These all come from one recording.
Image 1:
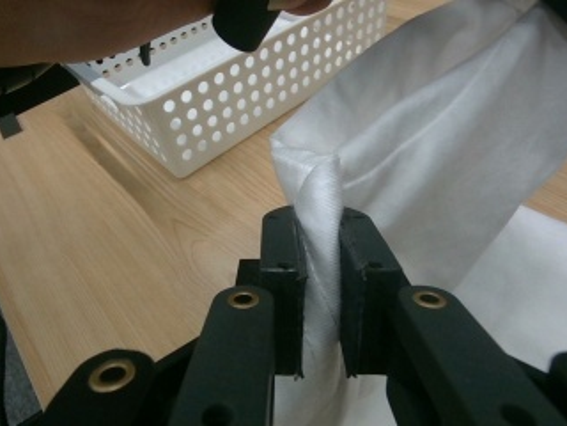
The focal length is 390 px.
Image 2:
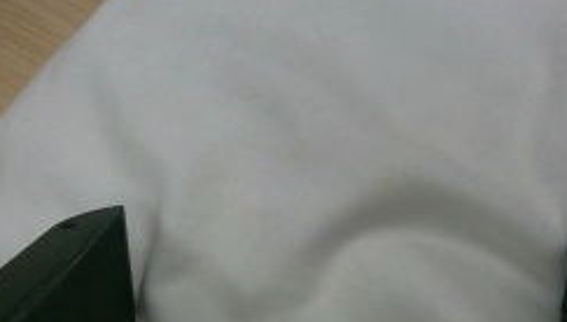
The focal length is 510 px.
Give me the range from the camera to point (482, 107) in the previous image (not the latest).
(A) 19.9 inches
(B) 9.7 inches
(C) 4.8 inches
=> C
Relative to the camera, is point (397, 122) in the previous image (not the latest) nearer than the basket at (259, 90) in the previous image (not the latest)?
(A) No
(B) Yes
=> B
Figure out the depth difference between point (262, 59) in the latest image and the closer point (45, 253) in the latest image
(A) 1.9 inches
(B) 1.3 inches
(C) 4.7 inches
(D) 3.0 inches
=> B
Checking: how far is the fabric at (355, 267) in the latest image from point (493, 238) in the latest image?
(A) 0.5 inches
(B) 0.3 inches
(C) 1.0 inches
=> C
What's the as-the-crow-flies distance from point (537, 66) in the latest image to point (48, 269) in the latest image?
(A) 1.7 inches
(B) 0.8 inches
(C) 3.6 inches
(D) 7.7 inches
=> C
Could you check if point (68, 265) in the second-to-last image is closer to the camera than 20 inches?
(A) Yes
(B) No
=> A
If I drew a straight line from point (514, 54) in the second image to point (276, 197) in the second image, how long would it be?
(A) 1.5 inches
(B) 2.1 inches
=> B
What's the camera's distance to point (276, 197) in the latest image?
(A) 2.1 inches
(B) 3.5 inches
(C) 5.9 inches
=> B
